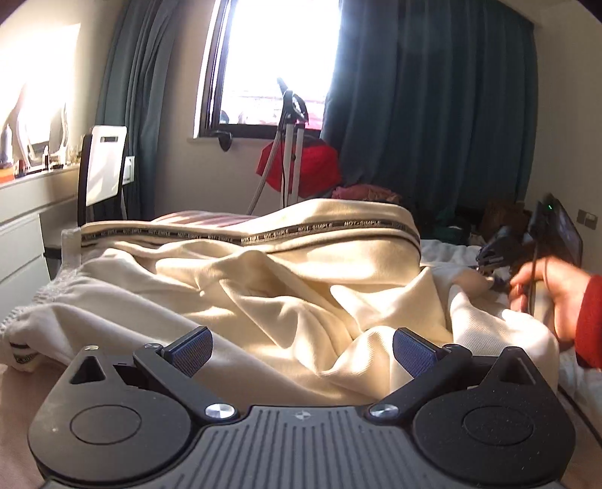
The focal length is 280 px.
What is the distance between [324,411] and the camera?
61 mm

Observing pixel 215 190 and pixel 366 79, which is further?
pixel 215 190

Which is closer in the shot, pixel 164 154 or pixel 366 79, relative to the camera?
pixel 366 79

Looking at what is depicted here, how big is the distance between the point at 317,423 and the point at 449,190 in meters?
1.90

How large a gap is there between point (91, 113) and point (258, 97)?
1.17 meters

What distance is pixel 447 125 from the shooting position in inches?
57.93

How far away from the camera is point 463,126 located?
1.47 metres

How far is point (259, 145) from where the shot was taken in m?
1.60

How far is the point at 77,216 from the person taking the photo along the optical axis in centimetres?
100.9

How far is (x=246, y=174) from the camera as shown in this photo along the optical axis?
1645 millimetres

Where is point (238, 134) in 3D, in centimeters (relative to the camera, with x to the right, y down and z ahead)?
(-42.4, -82.9, 165.5)

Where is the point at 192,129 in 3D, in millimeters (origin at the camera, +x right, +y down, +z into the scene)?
(-717, -853, 1559)

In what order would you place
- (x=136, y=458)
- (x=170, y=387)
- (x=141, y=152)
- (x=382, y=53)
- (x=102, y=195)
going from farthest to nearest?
(x=141, y=152) → (x=382, y=53) → (x=102, y=195) → (x=170, y=387) → (x=136, y=458)

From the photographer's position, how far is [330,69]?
4.916ft

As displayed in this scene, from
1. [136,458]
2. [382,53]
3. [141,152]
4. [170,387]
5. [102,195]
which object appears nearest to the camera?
[136,458]

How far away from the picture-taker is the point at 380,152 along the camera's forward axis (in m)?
1.53

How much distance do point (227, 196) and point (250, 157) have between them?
0.28 metres

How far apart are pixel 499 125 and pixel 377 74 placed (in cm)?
96.7

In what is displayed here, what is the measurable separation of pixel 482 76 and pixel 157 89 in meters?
2.21

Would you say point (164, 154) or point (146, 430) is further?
point (164, 154)

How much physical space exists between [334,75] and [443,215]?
1.12 meters

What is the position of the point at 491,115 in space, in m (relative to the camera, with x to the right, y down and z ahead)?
(1.309, -1.023, 1.436)

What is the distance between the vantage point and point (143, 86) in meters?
1.34
